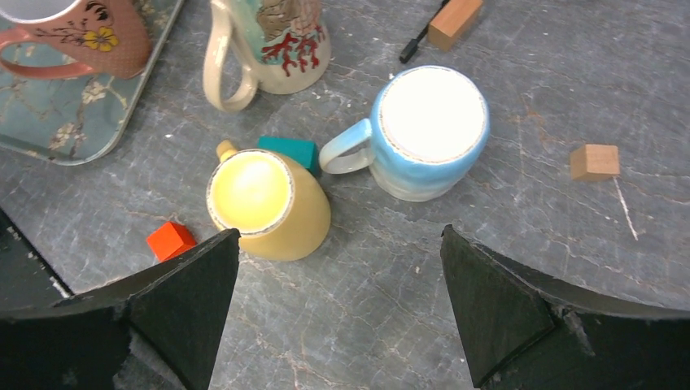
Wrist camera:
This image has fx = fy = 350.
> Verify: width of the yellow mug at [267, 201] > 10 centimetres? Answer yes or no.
no
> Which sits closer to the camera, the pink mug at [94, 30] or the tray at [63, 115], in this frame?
the pink mug
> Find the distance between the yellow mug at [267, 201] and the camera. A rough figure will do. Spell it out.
twenty-two centimetres
